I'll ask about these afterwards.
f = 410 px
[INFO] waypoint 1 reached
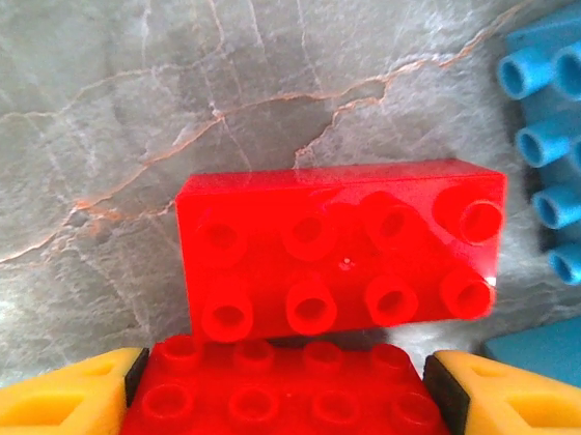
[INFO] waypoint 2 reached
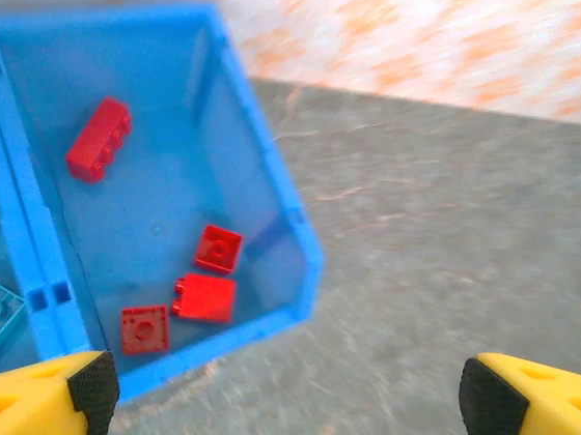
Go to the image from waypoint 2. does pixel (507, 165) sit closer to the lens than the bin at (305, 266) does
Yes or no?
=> no
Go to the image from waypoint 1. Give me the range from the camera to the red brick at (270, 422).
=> 7.2 centimeters
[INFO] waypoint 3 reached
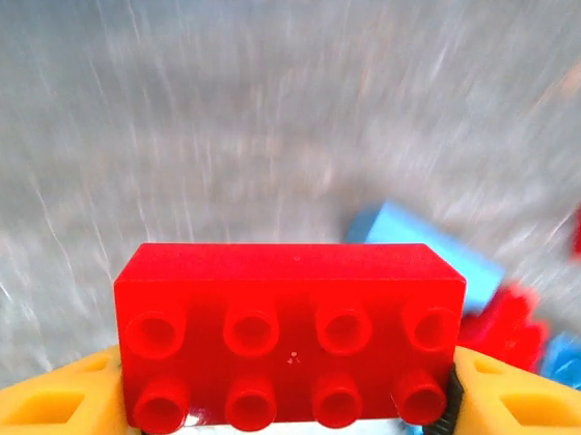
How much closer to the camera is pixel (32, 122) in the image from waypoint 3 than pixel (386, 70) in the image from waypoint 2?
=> 27.0 centimeters
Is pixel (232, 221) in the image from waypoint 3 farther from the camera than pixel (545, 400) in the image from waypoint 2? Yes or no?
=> yes
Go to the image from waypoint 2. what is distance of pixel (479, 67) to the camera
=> 45.8 centimeters
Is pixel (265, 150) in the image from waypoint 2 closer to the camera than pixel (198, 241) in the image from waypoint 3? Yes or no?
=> no
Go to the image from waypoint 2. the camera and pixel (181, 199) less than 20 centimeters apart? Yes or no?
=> no
